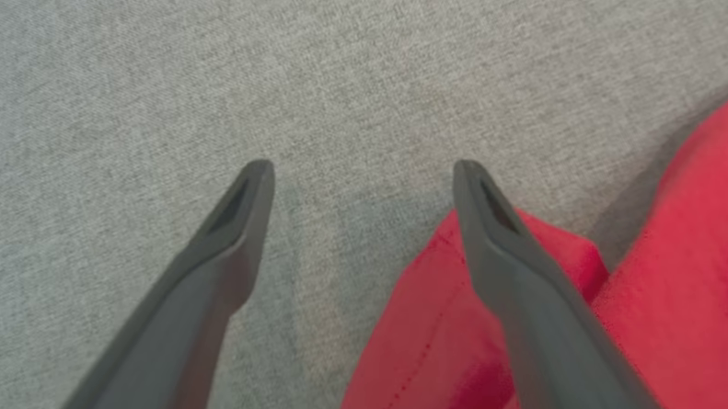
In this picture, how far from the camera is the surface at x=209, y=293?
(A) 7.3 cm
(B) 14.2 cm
(A)
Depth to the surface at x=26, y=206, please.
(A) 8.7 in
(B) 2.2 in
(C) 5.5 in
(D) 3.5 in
(C)
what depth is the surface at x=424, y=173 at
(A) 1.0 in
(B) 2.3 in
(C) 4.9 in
(C)
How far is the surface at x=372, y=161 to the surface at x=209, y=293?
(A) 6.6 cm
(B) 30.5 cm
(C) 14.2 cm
(A)
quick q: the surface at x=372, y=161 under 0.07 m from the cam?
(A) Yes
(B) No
(B)
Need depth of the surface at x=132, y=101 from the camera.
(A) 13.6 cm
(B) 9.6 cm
(A)
